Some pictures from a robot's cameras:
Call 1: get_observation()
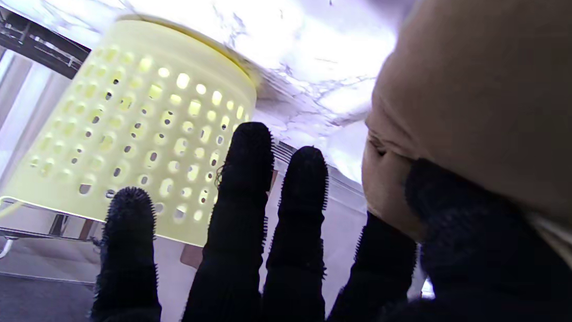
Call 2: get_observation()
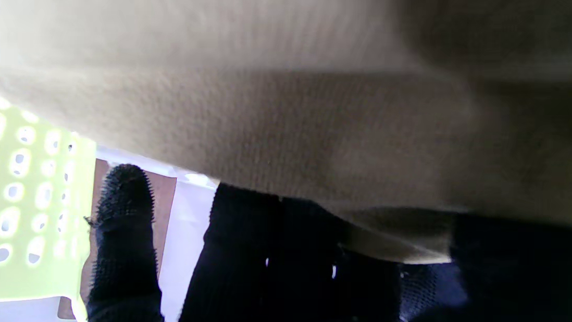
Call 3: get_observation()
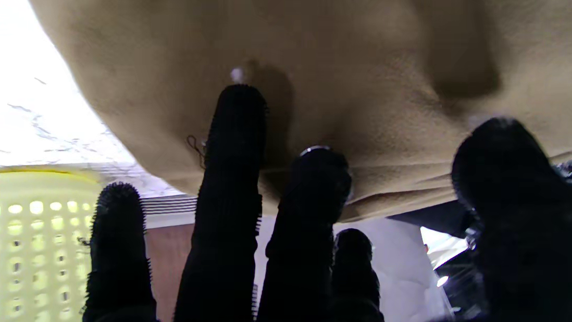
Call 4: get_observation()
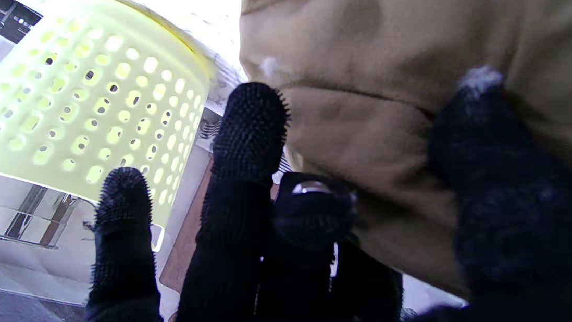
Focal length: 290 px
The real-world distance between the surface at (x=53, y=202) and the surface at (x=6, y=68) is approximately 8.6 inches.
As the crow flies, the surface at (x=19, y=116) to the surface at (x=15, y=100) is 0.6 inches.
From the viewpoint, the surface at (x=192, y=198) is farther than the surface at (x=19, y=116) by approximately 11.6 inches.
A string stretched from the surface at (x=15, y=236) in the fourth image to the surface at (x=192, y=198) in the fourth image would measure 9.3 inches.
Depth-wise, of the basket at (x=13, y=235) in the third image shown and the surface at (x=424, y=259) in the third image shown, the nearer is the basket at (x=13, y=235) in the third image shown.
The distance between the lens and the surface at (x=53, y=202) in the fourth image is 14.5 inches.
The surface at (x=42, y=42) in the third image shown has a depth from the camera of 6.0 inches.
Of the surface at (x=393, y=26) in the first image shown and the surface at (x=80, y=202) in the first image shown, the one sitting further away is the surface at (x=80, y=202) in the first image shown.
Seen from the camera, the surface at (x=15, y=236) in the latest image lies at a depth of 13.6 inches.
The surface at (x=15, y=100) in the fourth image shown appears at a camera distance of 8.1 inches.
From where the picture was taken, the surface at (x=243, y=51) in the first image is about 9.8 inches away.
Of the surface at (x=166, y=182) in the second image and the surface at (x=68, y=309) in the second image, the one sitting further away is the surface at (x=166, y=182) in the second image.
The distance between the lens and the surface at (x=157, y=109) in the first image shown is 9.0 inches.
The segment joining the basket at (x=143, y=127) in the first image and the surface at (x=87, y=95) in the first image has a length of 2.2 inches.
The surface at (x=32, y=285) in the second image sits 6.5 inches from the camera.
